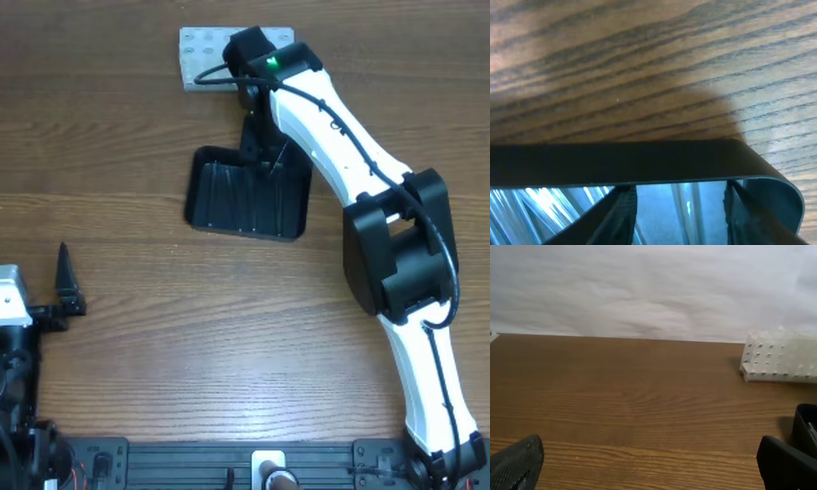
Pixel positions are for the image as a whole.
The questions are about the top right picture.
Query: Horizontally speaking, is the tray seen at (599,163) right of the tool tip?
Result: no
